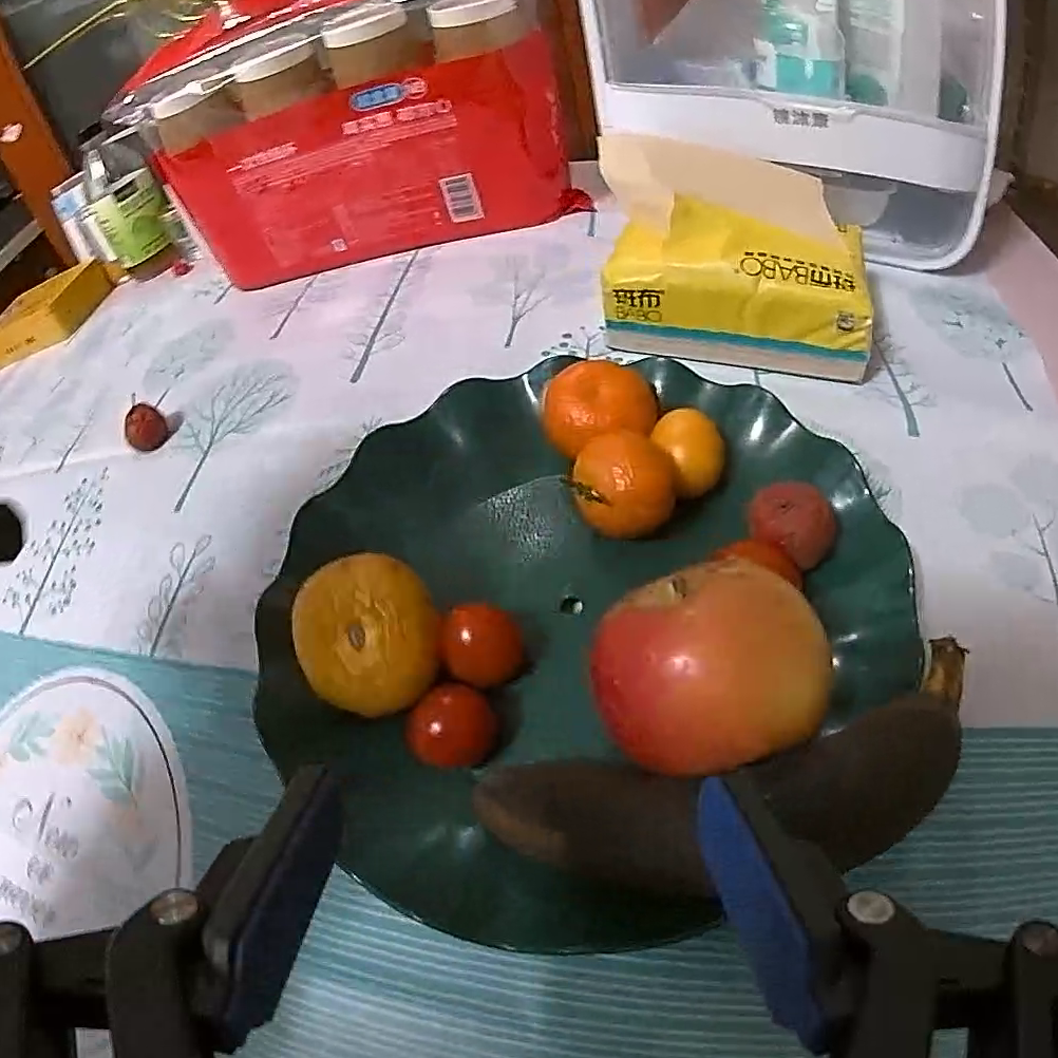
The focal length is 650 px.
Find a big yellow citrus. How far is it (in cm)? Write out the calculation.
Pixel: (365, 631)
Opposite edges: (328, 561), (403, 711)
Size in the image = √((403 − 328)² + (711 − 561)²) = 168 px
Actual size ≈ 5.5 cm
Distance = focal length × actual size ÷ size in the image = 650 × 5.5 ÷ 168 = 21.3 cm
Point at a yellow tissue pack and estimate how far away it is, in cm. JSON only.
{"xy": [740, 304], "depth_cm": 26.7}
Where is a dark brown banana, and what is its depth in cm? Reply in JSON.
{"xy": [867, 790], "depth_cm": 14.2}
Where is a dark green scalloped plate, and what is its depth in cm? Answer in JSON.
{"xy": [497, 536], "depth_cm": 26.2}
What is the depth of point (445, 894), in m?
0.179
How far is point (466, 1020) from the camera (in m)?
0.175
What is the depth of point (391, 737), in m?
0.221
